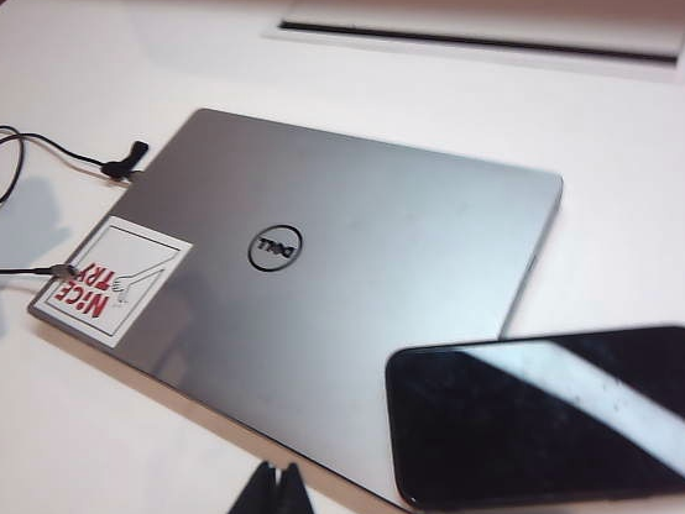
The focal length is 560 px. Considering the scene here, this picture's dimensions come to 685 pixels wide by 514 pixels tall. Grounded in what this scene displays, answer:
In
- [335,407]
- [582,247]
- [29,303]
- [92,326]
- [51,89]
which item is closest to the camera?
[335,407]

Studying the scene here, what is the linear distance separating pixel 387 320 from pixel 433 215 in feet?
0.27

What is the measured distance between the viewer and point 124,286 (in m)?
0.40

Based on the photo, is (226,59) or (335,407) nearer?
(335,407)

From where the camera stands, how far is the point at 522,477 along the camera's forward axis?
0.861ft

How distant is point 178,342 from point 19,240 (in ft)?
0.77

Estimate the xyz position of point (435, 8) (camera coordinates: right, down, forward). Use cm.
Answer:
(8.8, -23.5, 54.1)

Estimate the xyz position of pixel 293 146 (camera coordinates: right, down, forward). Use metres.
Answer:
(-0.039, -0.088, 0.446)

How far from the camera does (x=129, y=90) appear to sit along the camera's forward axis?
0.60 metres

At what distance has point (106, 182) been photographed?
1.692 feet

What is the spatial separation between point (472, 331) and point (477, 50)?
28.2cm

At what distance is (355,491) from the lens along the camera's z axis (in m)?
0.30

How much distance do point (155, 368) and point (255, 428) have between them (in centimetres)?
8.5

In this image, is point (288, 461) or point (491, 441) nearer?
point (491, 441)

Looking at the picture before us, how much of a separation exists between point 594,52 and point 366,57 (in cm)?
19.2

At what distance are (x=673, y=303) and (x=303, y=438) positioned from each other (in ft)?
0.71

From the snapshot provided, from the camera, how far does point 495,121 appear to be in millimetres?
433

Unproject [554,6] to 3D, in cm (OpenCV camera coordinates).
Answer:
(18.3, -21.6, 49.6)

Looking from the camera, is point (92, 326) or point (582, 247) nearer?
point (582, 247)

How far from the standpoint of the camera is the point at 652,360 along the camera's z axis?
0.28 metres

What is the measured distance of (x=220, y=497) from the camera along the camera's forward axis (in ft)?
1.03

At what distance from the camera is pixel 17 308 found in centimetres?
44.6

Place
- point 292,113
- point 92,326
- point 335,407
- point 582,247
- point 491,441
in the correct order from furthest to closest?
1. point 292,113
2. point 92,326
3. point 582,247
4. point 335,407
5. point 491,441
